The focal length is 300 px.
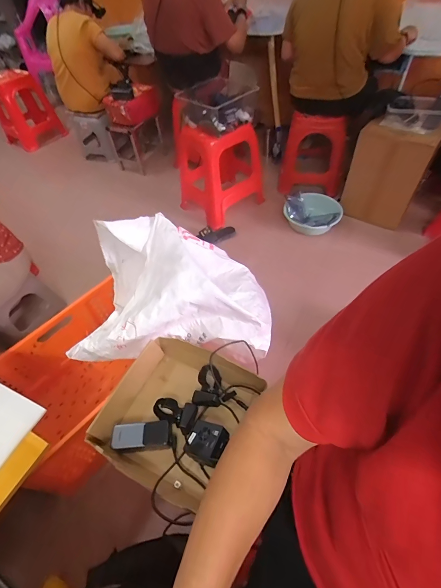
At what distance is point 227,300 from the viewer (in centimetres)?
83.0

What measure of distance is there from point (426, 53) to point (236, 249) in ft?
4.317

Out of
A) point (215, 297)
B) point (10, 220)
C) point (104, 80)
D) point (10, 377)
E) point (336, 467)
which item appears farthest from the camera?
point (104, 80)

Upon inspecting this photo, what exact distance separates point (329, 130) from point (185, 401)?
1.498 metres

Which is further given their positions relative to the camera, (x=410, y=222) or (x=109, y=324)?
(x=410, y=222)

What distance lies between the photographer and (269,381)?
107.8 centimetres

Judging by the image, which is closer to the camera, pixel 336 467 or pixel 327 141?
pixel 336 467

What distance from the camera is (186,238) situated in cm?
101.5

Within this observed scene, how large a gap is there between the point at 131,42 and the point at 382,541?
2.770 m

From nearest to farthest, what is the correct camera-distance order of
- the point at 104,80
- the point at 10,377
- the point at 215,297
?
1. the point at 215,297
2. the point at 10,377
3. the point at 104,80

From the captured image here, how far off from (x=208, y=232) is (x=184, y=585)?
142.8 centimetres

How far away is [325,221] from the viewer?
1.539 meters

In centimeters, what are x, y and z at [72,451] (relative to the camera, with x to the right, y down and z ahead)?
(-42.1, 44.6, 86.2)

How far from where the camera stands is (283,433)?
30.4cm

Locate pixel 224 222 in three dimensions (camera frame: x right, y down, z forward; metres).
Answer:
(0.022, -0.394, 1.664)

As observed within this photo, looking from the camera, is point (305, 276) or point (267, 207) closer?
point (305, 276)

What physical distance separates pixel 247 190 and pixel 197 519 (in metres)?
1.624

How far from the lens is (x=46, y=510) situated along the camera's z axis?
0.820 metres

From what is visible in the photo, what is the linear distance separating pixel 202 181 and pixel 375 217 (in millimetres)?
989

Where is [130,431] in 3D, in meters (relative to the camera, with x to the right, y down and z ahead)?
(-0.202, 0.310, 0.684)

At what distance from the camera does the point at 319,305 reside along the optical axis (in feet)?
4.421

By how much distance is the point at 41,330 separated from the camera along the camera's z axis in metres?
1.026

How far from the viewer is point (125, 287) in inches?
39.10
